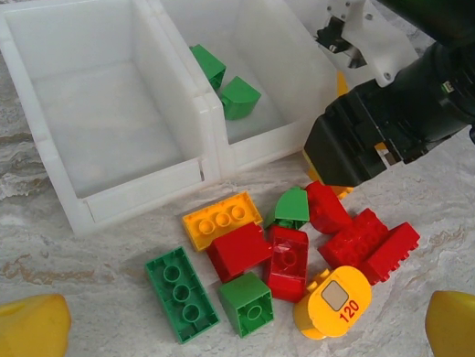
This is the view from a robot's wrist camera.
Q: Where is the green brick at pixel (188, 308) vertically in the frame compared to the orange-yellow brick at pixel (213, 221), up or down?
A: down
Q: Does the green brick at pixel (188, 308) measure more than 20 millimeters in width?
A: yes
